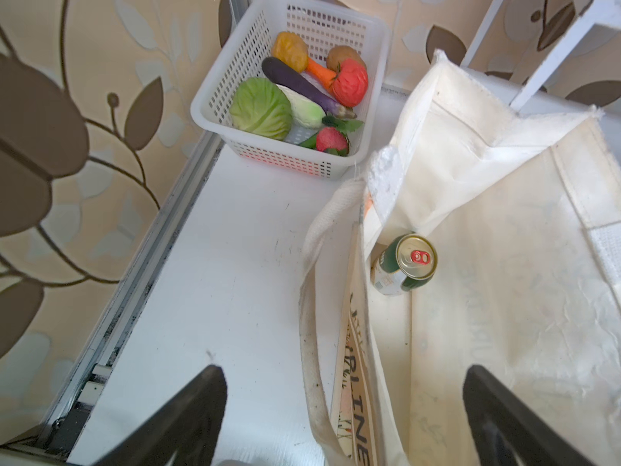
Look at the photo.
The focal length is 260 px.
Prompt: Report the distance the can lies ahead of the fingertips along the gripper's heading. In centimeters, please.
Response: Approx. 20.2 centimeters.

Prompt: The can sits on which side of the fingers, left or right?
Response: Right.

